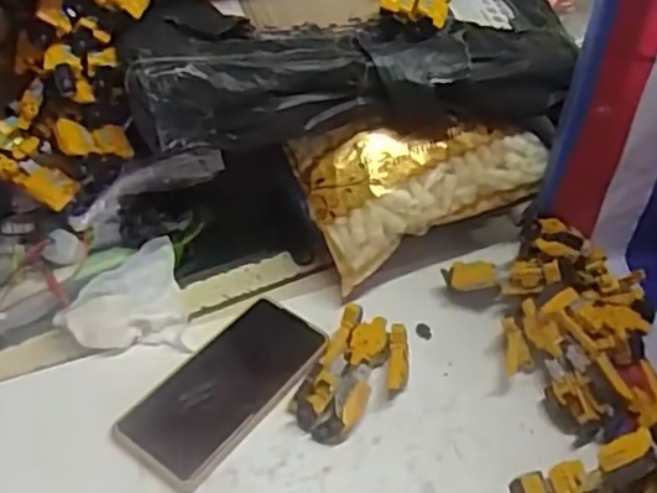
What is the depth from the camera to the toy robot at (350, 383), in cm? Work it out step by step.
Edge pixels: (387, 321), (316, 441)
Actual size across the line of sight ≈ 10.9 cm
Apparent size = √((387 - 316)² + (441 - 321)²) = 139 px
Focal length ≈ 720 px
Distance = focal length · actual size / apparent size = 720 · 10.9 / 139 = 56.5 cm
